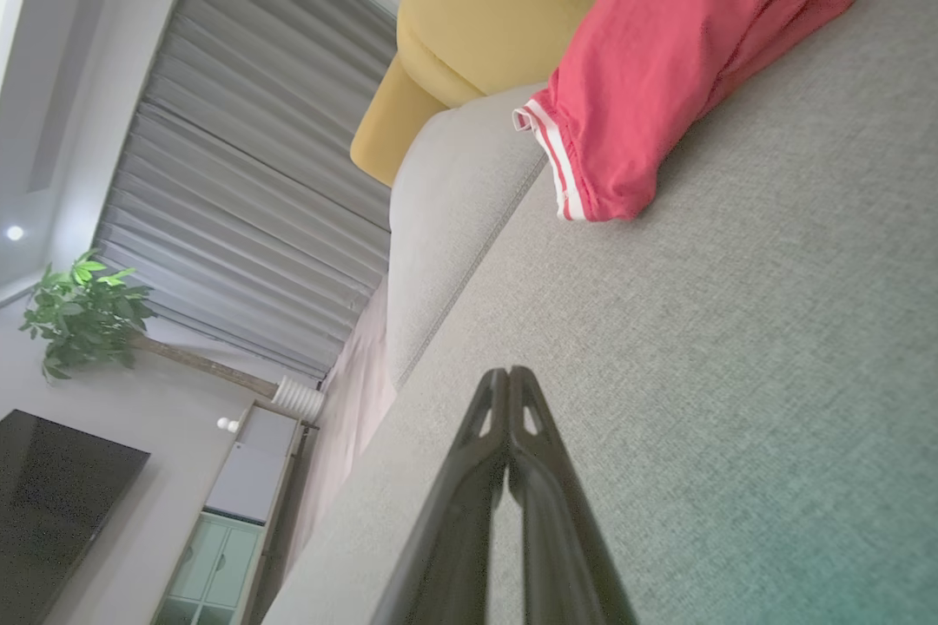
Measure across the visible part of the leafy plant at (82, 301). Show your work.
Physical size ~ 71.8 cm
Edge pixels: (74, 260), (95, 364)
Apparent size = sqrt((95 - 74)**2 + (364 - 260)**2) = 106 px
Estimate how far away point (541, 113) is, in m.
0.28
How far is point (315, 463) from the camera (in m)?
2.68
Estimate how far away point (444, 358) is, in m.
0.36
